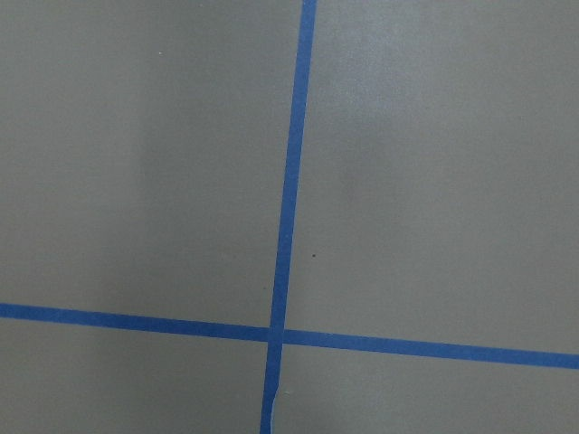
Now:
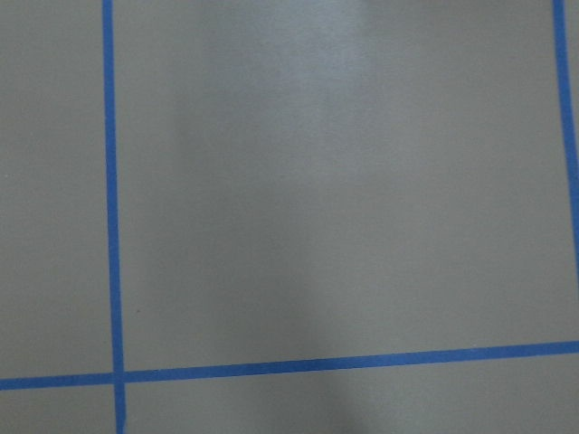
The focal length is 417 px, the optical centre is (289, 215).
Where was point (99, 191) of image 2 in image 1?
[284, 98]
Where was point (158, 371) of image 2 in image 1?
[328, 335]
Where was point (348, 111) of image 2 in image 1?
out of view
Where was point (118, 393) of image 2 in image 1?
[273, 355]
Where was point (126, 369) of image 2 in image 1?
[285, 326]
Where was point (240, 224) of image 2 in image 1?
[458, 170]
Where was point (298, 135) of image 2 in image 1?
[547, 72]
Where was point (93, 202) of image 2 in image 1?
[274, 111]
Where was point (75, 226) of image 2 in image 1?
[246, 137]
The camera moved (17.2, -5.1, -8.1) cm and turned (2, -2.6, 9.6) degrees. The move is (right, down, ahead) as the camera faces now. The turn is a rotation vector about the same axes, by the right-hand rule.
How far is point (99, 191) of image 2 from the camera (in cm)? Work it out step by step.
Same point in image 1: (284, 98)
Lens distortion: small
With the camera's turn undone = (284, 98) rotated by (-2, 2.6, -9.6) degrees = (285, 114)
Shift in x = 285 − 99 = 186 px
Pixels from centre = 285 − 289 = -4 px
Depth = (focal length × move right − pixels from centre × move ahead) / shift = (417 × 17.2 − (-4) × (-8.1)) / 186 = (7172.4 − 32.4) / 186 = 7140 / 186 = 38.4 cm
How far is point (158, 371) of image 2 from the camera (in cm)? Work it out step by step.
Same point in image 1: (328, 335)
Lens distortion: small
With the camera's turn undone = (328, 335) rotated by (-2, 2.6, -9.6) degrees = (369, 342)
Shift in x = 369 − 158 = 211 px
Pixels from centre = 369 − 289 = 80 px
Depth = (focal length × move right − pixels from centre × move ahead) / shift = (417 × 17.2 − 80 × (-8.1)) / 211 = (7172.4 − (-648)) / 211 = 7820.4 / 211 = 37.1 cm
